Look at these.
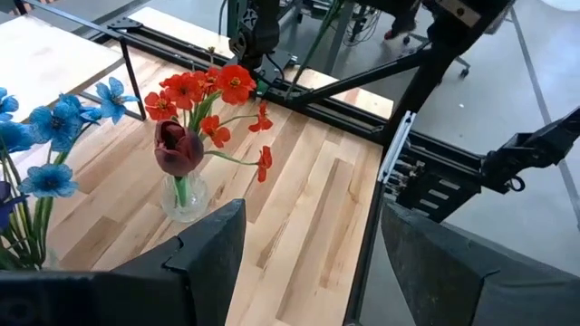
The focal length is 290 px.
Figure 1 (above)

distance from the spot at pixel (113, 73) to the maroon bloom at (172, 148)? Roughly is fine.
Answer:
My estimate is 23 inches.
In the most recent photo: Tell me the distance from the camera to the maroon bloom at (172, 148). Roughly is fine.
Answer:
8 inches from the camera.
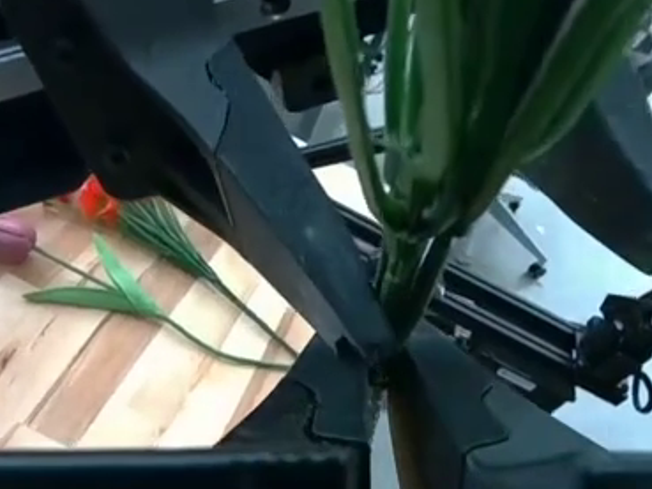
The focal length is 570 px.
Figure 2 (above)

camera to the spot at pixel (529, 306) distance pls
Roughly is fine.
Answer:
Close to 27 inches.
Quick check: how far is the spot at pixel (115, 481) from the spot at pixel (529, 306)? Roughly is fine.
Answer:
Around 27 inches.
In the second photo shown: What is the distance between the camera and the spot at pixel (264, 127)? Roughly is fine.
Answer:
About 4 inches.
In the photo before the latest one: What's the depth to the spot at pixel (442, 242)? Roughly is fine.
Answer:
It's about 3 inches away.
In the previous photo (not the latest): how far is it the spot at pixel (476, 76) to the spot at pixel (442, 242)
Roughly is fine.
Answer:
That's roughly 133 inches.
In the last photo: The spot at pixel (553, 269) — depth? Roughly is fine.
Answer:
It's 96 inches away.
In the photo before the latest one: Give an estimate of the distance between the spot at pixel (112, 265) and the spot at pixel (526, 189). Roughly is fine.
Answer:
Just about 96 inches.
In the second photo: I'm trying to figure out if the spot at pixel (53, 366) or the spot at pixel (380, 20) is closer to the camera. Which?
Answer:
That would be the spot at pixel (380, 20).
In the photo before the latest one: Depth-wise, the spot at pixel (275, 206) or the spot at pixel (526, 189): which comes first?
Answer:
The spot at pixel (275, 206), by the look of it.
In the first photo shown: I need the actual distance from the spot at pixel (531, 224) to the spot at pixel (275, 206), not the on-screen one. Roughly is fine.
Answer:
roughly 79 inches
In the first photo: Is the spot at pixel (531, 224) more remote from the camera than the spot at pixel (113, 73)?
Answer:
yes
